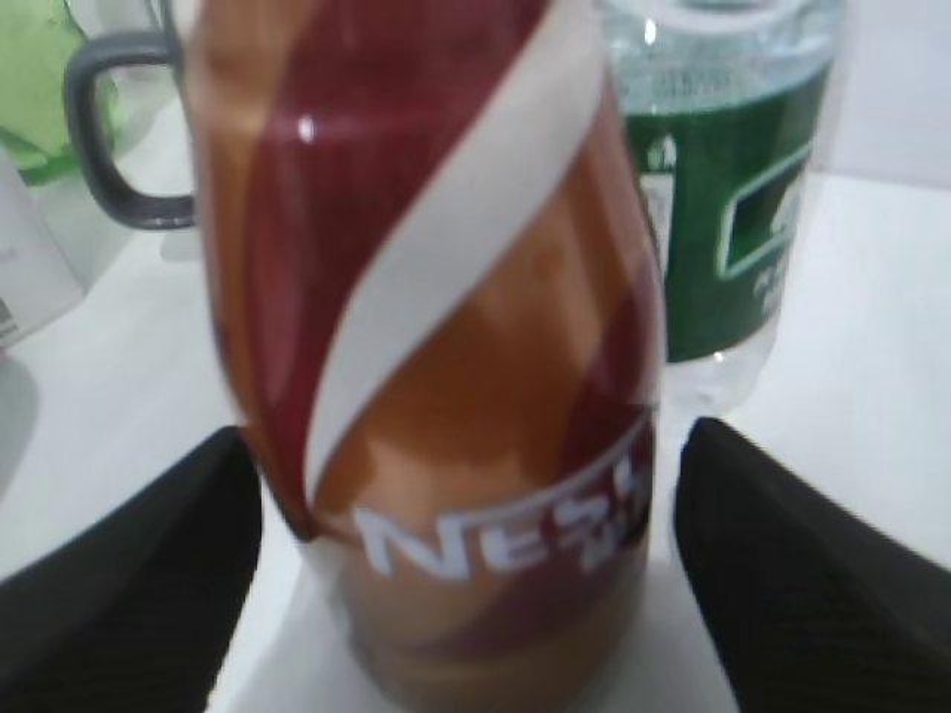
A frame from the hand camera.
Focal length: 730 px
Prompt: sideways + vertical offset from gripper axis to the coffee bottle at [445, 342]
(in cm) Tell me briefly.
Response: 0.3cm to the left and 4.2cm up.

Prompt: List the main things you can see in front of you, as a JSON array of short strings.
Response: ["brown and dark red bottle with a white stripe", "clear bottle with a green label", "grey handle", "light green object", "white object at the left edge", "black gripper fingers"]

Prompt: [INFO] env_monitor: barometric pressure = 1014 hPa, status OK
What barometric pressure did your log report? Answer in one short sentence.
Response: The log reported a barometric pressure of 1014 hPa.

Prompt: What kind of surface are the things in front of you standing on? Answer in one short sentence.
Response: They are standing on a plain white surface.

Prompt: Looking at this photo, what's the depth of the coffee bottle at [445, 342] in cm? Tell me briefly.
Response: 7.3cm.

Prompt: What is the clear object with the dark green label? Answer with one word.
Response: Bottle

